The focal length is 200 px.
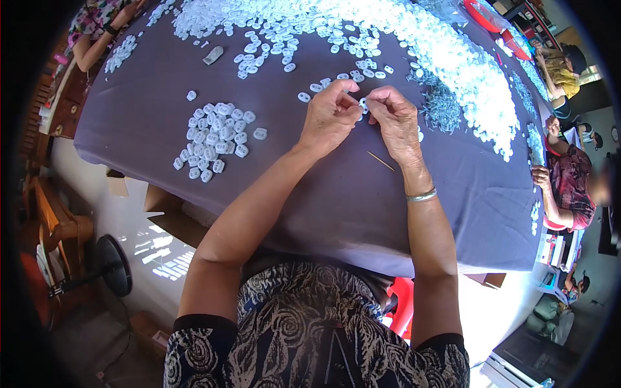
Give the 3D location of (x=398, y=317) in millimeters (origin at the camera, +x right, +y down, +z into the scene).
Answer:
(180, 276, 375)

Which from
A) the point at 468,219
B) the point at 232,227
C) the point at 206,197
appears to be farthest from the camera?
the point at 468,219

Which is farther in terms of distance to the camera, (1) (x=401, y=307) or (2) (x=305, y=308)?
(1) (x=401, y=307)

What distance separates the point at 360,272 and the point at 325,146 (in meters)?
0.293

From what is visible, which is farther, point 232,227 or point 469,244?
point 469,244

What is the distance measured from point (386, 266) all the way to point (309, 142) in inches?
11.45

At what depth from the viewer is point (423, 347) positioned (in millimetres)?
194

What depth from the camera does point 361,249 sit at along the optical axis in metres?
0.338

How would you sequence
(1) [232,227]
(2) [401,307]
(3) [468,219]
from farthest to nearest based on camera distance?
1. (2) [401,307]
2. (3) [468,219]
3. (1) [232,227]

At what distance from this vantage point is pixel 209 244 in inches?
9.68

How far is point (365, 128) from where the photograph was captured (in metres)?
0.318

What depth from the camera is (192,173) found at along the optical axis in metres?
0.291

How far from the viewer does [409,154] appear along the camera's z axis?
265 millimetres

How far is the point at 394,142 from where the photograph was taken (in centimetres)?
26.5

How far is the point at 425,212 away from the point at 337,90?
22.7cm

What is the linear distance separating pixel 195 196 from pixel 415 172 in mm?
369

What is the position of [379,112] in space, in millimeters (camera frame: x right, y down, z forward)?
(84, -123, 259)

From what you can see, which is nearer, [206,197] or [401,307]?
[206,197]

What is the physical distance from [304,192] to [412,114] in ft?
0.675

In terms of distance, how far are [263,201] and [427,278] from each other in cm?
29.2

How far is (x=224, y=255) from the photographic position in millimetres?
246

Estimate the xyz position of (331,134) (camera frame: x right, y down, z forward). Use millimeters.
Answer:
(14, -82, 250)

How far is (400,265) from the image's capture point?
1.206 ft
